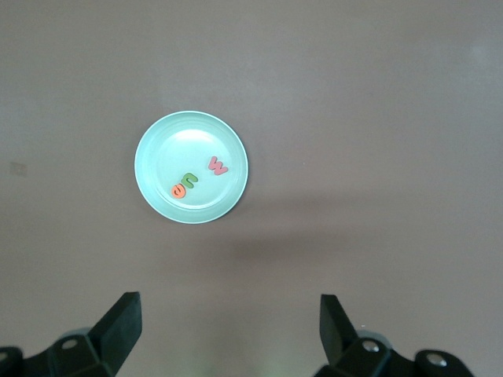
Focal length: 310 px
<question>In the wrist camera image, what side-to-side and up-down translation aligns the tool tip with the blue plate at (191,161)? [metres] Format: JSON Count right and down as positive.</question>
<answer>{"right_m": -0.098, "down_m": -0.066}</answer>
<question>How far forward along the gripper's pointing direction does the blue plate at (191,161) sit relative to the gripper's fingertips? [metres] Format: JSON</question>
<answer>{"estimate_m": 0.399}</answer>
